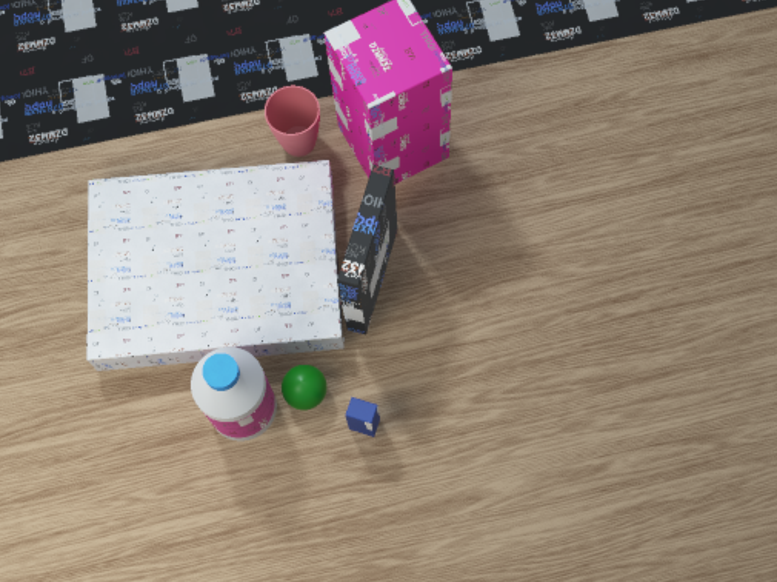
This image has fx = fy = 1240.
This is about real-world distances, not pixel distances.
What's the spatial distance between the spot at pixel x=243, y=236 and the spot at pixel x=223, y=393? 19.2 cm
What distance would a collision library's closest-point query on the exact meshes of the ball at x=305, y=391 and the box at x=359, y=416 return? 2.9 cm
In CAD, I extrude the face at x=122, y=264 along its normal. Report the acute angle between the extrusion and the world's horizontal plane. 90 degrees
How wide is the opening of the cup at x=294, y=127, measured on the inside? 5.1 cm
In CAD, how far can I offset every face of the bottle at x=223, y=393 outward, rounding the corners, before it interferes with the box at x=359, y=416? 7.2 cm
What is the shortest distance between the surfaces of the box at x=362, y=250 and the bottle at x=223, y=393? 9.2 cm
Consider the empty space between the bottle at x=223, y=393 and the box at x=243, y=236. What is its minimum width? 1.6 cm
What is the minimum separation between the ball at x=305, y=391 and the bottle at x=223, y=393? 0.8 cm
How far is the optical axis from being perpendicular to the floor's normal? 72 degrees
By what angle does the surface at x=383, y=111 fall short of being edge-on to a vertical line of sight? 0 degrees
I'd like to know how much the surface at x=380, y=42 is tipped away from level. 0 degrees
